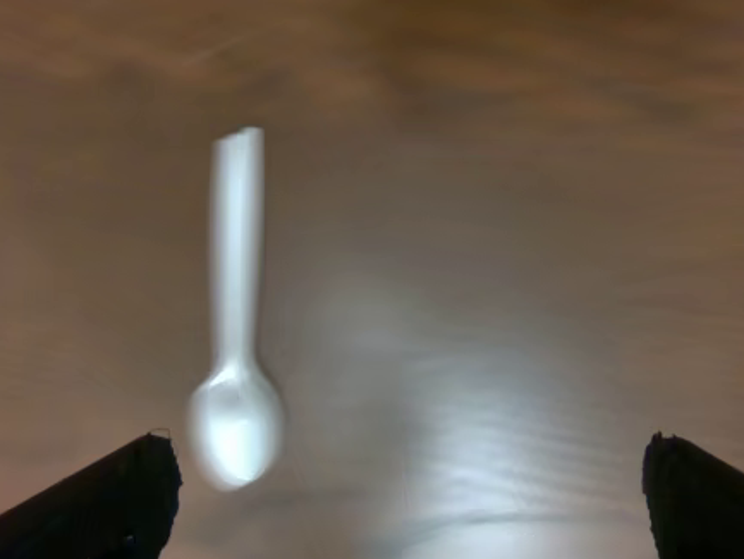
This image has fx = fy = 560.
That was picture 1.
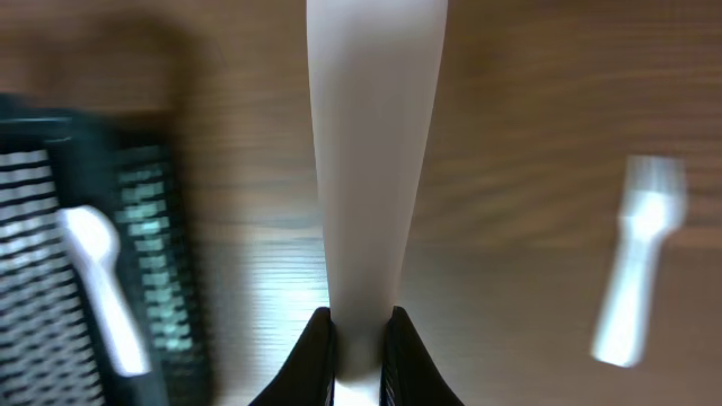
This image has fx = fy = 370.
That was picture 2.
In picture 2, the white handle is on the right.
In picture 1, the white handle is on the left.
